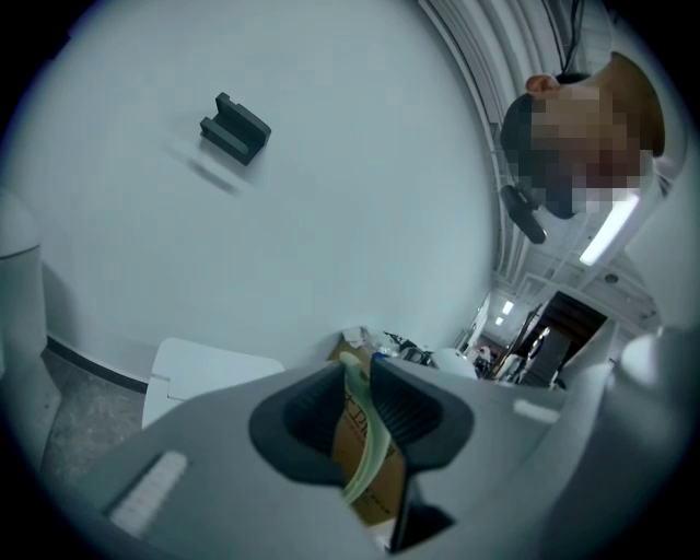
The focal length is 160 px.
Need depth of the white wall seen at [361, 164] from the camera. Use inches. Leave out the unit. 22.1
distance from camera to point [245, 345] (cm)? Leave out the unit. 56.9
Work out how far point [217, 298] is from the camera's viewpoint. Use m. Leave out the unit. 0.452
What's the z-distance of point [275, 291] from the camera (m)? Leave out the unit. 0.568
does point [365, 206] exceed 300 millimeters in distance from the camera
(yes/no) yes
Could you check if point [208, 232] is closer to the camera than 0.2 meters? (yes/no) no
